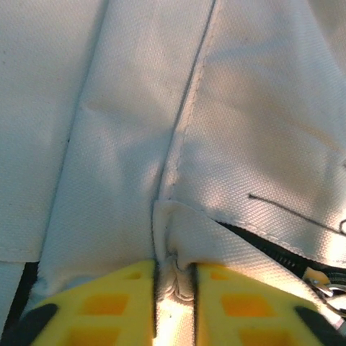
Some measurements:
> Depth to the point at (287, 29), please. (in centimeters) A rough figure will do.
13 cm
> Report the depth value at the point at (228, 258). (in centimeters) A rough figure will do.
10 cm
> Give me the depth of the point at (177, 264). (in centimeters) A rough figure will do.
10 cm
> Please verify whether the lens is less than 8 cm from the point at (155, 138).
no
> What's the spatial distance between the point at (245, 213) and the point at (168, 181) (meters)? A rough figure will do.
0.03 m
